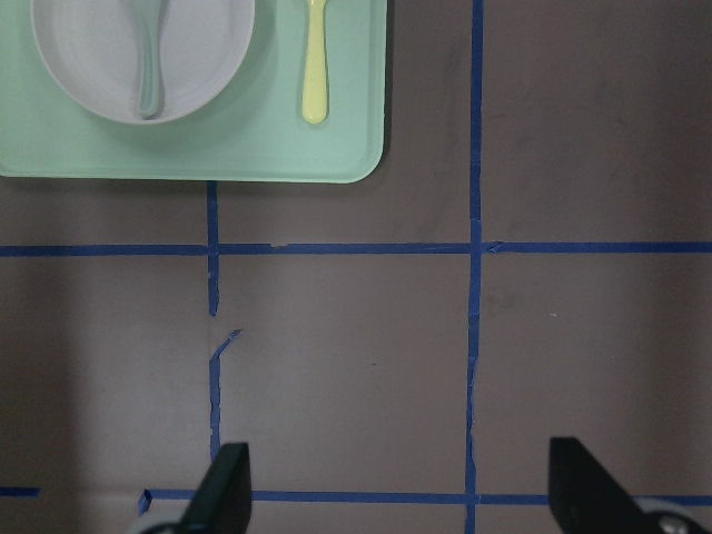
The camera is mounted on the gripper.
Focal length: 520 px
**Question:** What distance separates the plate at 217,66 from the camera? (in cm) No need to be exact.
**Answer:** 47 centimeters

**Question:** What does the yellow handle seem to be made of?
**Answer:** Plastic

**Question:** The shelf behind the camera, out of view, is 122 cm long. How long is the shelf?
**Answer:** 122 cm

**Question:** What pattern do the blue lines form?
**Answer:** Grid

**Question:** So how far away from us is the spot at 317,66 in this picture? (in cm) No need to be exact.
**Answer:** 46 centimeters

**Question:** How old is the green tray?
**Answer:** Can't tell from the photo

